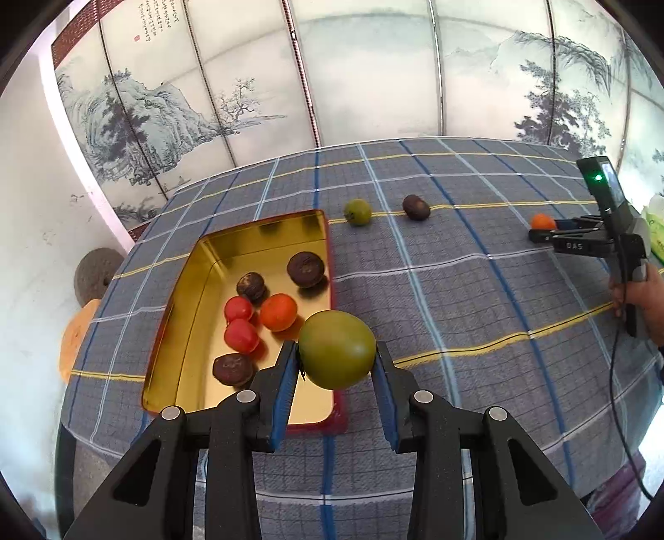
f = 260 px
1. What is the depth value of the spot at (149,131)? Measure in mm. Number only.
880
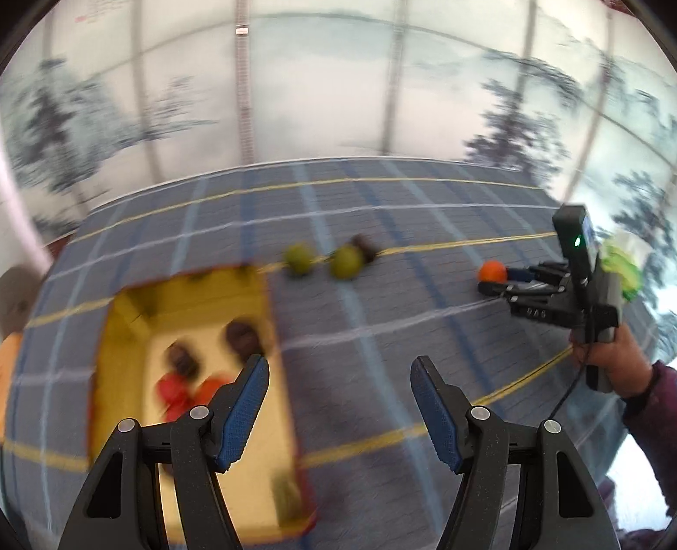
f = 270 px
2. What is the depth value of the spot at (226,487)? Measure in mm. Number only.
144
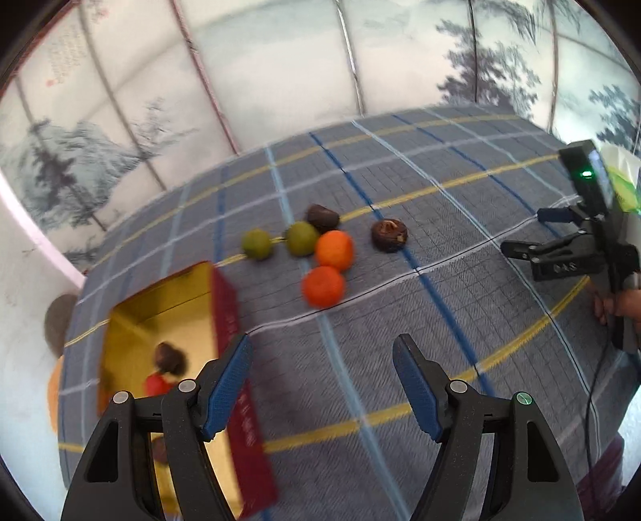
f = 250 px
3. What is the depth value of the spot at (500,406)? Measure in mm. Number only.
59
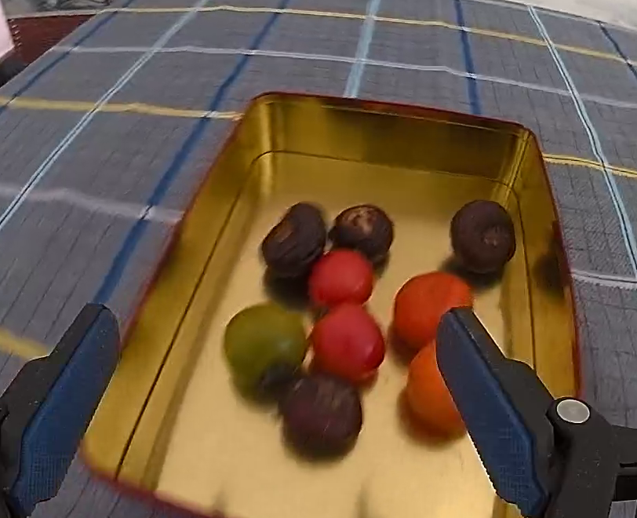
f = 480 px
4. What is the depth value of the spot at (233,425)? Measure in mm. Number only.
202
